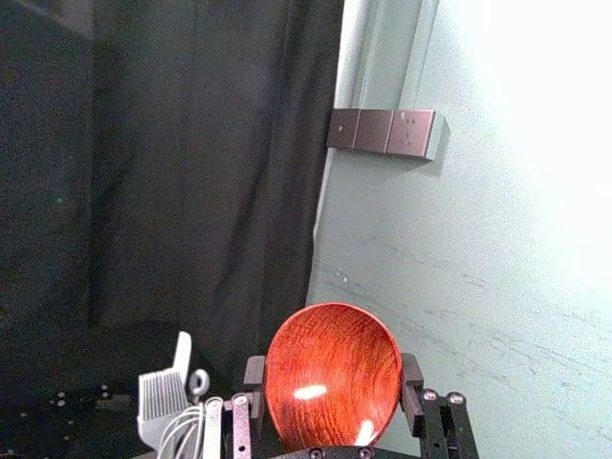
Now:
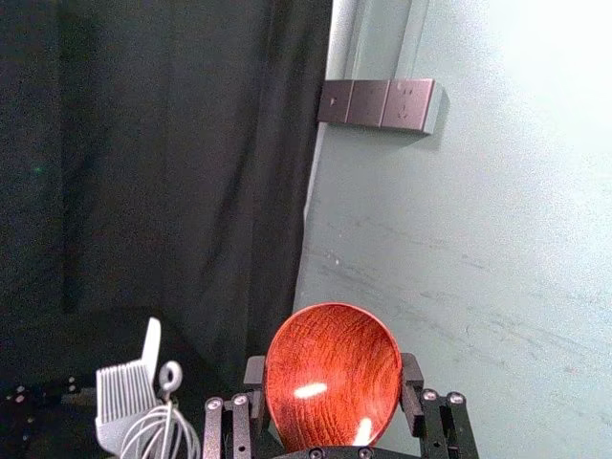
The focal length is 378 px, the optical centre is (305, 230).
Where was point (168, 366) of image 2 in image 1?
[197, 374]
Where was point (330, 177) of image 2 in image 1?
[339, 199]
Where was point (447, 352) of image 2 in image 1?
[450, 367]
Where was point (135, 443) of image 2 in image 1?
[171, 439]
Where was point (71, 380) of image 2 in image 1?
[104, 387]
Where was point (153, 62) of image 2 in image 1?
[175, 95]
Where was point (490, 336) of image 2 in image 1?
[491, 352]
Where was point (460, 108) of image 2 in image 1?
[460, 136]
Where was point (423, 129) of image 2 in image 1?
[425, 156]
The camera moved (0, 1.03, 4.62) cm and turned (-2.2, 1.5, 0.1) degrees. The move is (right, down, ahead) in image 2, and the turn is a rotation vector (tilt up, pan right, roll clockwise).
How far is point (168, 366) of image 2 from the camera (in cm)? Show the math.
Same point in image 1: (197, 374)
Lens distortion: small
Without the rotation = (197, 374) rotated by (2.2, -1.5, -0.1) degrees = (188, 359)
Shift in x = 188 - 168 = 20 px
Pixels from centre = 188 - 305 = -117 px
Depth = (focal length * move right - pixels from centre * move ahead) / shift = (378 * 0 - (-117) * 4.62) / 20 = (0 - (-540.54)) / 20 = 540.54 / 20 = 27.0 cm
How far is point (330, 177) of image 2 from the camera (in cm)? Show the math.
Same point in image 1: (339, 199)
Lens distortion: small
Without the rotation = (339, 199) rotated by (2.2, -1.5, -0.1) degrees = (329, 184)
Shift in y = 184 - 177 = 7 px, too small to triangulate
Estimated depth ≈ 87.8 cm
